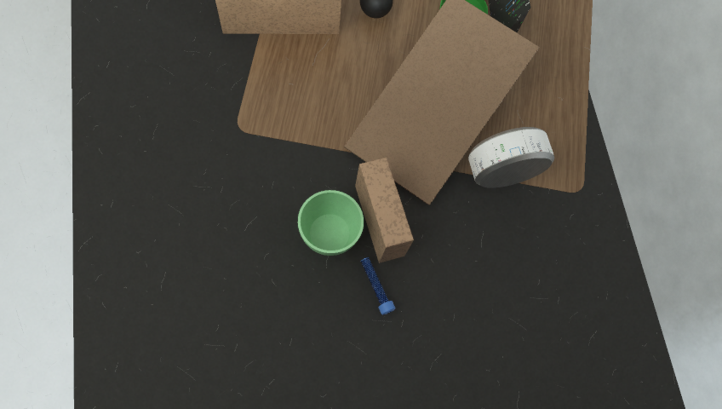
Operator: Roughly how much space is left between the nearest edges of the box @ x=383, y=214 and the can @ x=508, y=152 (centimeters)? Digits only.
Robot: 9.0
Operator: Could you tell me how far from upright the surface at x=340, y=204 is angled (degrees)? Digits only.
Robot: 13
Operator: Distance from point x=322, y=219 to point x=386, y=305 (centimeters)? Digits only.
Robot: 11.4
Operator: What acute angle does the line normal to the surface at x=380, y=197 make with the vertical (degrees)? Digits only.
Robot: 0
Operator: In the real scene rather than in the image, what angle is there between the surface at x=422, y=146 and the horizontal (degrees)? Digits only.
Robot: 18
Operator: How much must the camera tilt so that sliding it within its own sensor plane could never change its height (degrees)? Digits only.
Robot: 20
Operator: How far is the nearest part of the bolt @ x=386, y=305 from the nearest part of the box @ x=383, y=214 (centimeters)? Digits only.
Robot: 0.8
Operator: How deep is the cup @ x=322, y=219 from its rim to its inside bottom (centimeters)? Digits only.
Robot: 4.1
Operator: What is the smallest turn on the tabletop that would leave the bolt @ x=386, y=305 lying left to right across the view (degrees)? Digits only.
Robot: 66
